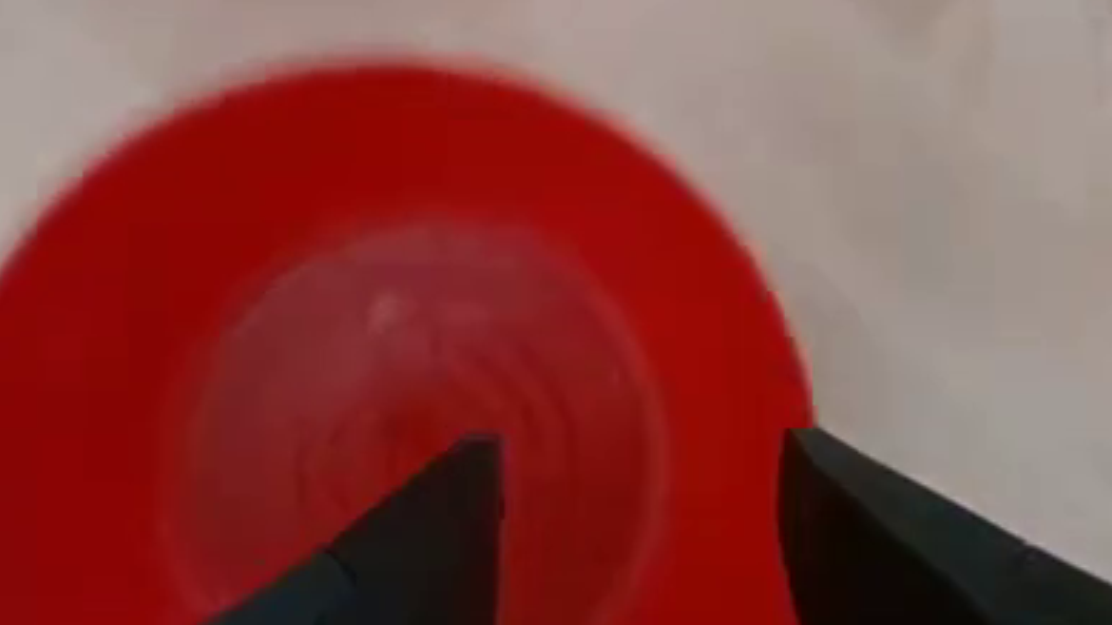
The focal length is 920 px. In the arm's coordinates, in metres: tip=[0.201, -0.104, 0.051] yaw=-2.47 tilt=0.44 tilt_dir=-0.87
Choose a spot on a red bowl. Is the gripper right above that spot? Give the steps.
Red bowl: pixel (198, 361)
Where the gripper would land: (607, 435)
Error right in the picture: about -0.072 m
Error up in the picture: about 0.014 m
Picture right, in the arm's axes = (cos(yaw), sin(yaw)) = (cos(-2.47), sin(-2.47)) = (-0.783, -0.622)
Picture up, in the arm's axes = (-sin(yaw), cos(yaw)) = (0.622, -0.783)
Move = error right * picture right + error up * picture up = -0.072 * (-0.783, -0.622) + 0.014 * (0.622, -0.783) = (0.065, 0.034) m
Target = tip + move = (0.201, -0.104) + (0.065, 0.034) = (0.266, -0.070) m
Distance to move = sqrt(0.065^2 + 0.034^2) = 0.073 m
Lined up (within 0.02 m)? 0.073 >= 0.02, so no
